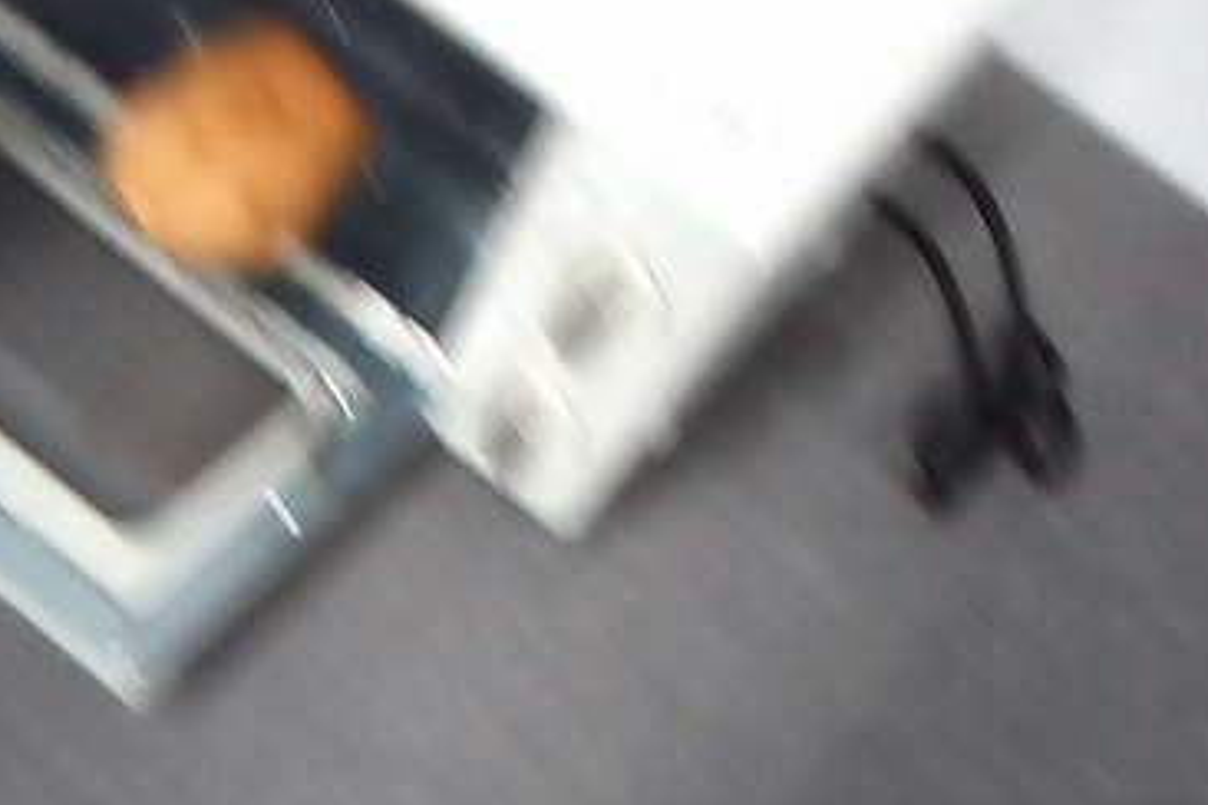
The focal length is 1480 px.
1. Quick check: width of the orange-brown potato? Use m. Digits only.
0.078
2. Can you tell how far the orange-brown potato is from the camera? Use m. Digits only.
0.454
